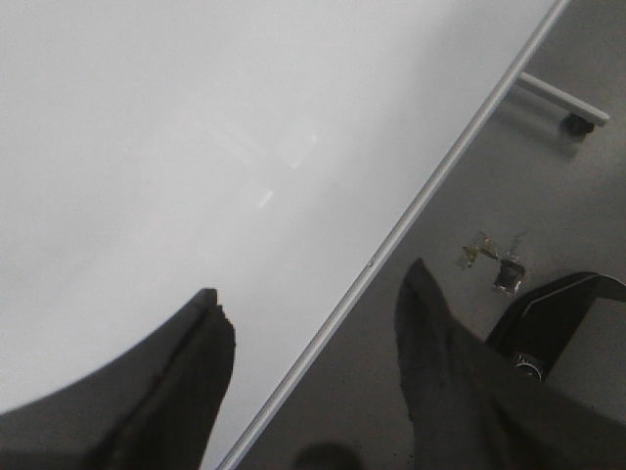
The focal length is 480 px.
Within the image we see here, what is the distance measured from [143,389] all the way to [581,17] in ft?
4.738

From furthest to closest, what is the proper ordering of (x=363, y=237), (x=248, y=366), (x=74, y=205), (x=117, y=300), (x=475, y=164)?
(x=475, y=164) > (x=363, y=237) > (x=248, y=366) > (x=117, y=300) > (x=74, y=205)

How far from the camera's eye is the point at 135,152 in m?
0.279

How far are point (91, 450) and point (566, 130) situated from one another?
126.9 cm

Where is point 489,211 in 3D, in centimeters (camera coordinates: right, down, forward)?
(40.6, -0.3, 111.2)

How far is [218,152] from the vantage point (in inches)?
12.21

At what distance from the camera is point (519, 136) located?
115.6cm

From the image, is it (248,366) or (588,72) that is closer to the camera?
(248,366)

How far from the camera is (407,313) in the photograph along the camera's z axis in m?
0.117

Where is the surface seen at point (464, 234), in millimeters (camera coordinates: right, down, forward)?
(345, 49, 1104)

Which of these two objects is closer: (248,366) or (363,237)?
(248,366)

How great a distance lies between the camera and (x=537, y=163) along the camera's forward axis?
3.705 feet

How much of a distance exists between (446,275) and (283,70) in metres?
0.860

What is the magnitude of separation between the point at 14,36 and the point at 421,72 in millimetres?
284

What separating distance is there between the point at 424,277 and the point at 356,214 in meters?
0.283

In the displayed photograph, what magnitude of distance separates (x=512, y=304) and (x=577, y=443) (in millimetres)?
1061

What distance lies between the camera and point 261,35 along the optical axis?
0.303m

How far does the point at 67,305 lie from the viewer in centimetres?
28.4

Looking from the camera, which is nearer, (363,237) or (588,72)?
(363,237)

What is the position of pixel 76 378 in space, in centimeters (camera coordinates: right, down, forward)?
(-14.8, 10.3, 30.2)

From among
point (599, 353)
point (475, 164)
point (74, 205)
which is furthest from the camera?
point (475, 164)

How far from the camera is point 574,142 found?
3.708 ft

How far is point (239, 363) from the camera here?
37.4 centimetres
